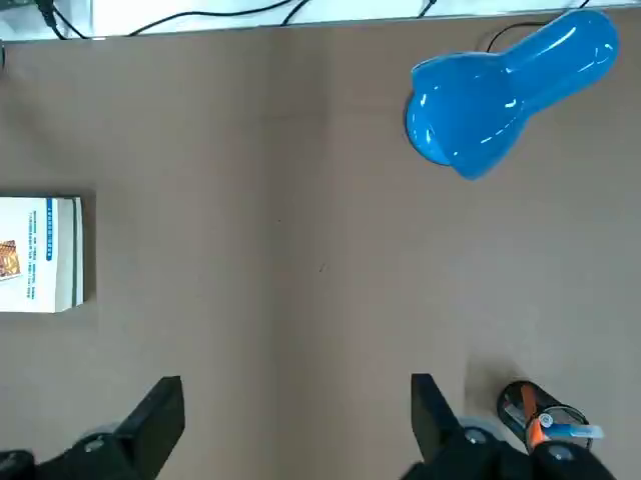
Query: I want to know how far the spot at pixel x=256, y=413 is from the spot at pixel x=76, y=101. Measure in m. Reply in plain English.
Result: Straight-line distance, the spot at pixel x=256, y=413 to the spot at pixel x=76, y=101: 0.572 metres.
Query: Give me the range from the camera to the spot at pixel x=446, y=195. Measure in m. Reply in plain English.
Result: The range from the camera to the spot at pixel x=446, y=195 is 0.603 metres.
Query: i need the depth for the spot at pixel x=186, y=31
Measure in m. Reply in plain English.
Result: The spot at pixel x=186, y=31 is at a depth of 0.604 metres.
Query: What depth does the camera see the spot at pixel x=341, y=28 at? Measure in m. Reply in plain English.
Result: The spot at pixel x=341, y=28 appears at a camera distance of 0.600 metres.
Query: How far is the spot at pixel x=76, y=101 from me, looking through this camera? Measure in m. Reply in plain English.
Result: The depth at the spot at pixel x=76, y=101 is 0.609 metres.
Query: distance from the spot at pixel x=341, y=28 to the spot at pixel x=422, y=291? Measure in m. Reply in plain English.
Result: The Euclidean distance from the spot at pixel x=341, y=28 to the spot at pixel x=422, y=291 measures 0.430 metres.
